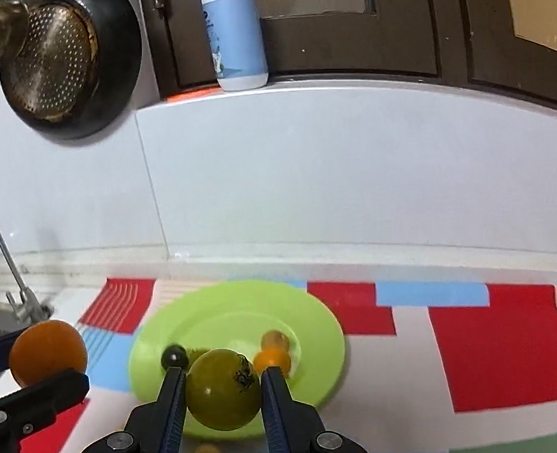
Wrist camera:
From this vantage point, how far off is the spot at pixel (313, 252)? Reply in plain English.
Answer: The spot at pixel (313, 252) has a depth from the camera of 41.5 centimetres.
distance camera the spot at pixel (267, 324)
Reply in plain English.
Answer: Looking through the camera, the spot at pixel (267, 324) is about 36.1 centimetres away.
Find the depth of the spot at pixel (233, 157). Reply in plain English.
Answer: The scene depth at the spot at pixel (233, 157) is 37.7 centimetres.
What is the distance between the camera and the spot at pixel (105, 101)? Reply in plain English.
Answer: Measured from the camera, the spot at pixel (105, 101) is 33.0 centimetres away.
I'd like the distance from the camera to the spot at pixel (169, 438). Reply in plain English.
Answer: Relative to the camera, the spot at pixel (169, 438) sits at a depth of 7.3 centimetres.
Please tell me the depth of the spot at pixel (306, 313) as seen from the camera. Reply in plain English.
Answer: Seen from the camera, the spot at pixel (306, 313) lies at a depth of 36.1 centimetres.
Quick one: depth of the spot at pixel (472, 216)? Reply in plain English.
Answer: Seen from the camera, the spot at pixel (472, 216) lies at a depth of 36.8 centimetres.
